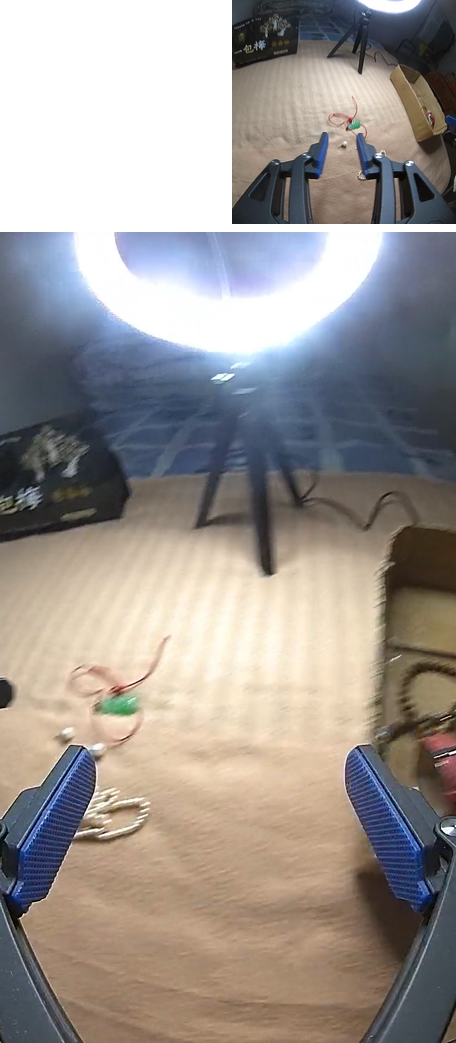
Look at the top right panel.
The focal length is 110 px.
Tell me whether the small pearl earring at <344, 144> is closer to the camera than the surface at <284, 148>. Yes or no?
No.
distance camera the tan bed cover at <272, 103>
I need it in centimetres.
19 centimetres.
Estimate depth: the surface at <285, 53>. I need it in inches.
10 inches.
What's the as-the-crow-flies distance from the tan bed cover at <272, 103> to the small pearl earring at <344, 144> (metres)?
0.17 metres.
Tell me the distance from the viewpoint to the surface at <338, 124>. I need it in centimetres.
21 centimetres.
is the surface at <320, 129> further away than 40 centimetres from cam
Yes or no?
No.
